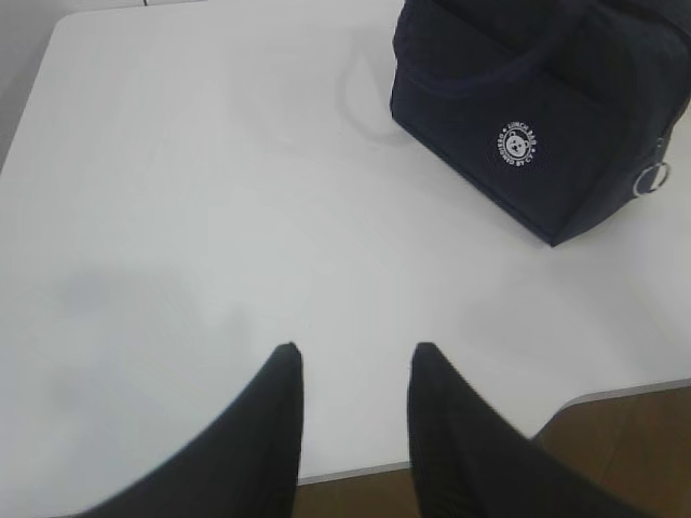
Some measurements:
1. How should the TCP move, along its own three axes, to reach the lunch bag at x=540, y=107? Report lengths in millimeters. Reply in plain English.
136 millimeters right, 25 millimeters up and 293 millimeters forward, relative to the hand.
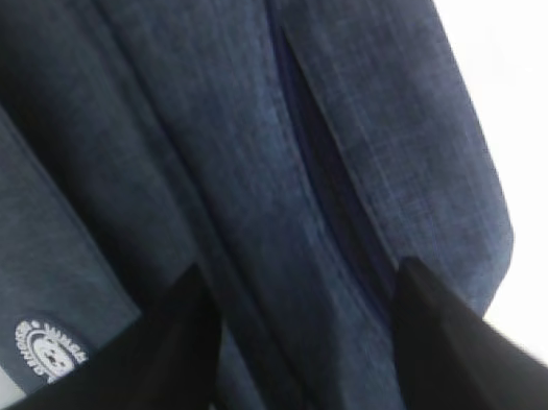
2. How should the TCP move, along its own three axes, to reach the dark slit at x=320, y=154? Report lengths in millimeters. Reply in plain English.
3 millimeters right, 32 millimeters up and 8 millimeters forward, relative to the hand.
